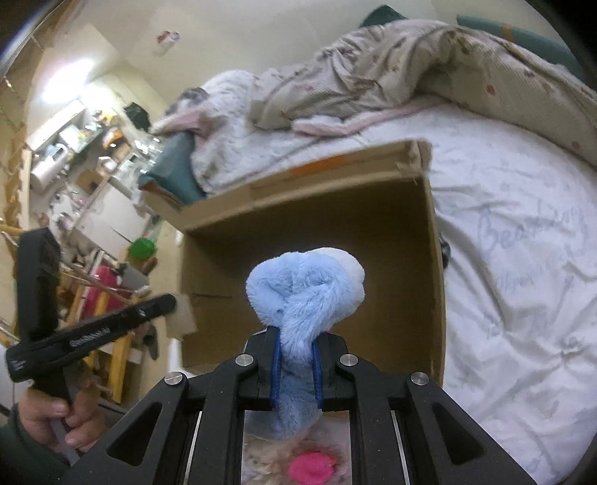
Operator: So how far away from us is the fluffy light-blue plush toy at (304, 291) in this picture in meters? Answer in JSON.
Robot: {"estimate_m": 0.113}
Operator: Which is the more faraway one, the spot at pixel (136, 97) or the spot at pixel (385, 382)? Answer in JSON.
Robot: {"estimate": "spot at pixel (136, 97)"}
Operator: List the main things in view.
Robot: A black gripper, a fluffy light-blue item, a cardboard box, a bed with rumpled bedding, a hand, a black handheld device and a bright pink object.
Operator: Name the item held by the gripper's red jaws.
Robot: The jaws are black, not red; they hold a fluffy light-blue item.
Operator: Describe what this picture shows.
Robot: A black gripper holds a fluffy light-blue item in front of an open cardboard box on a bed with white bedding, while a hand grips a black device at the left and a cluttered room is visible behind it.
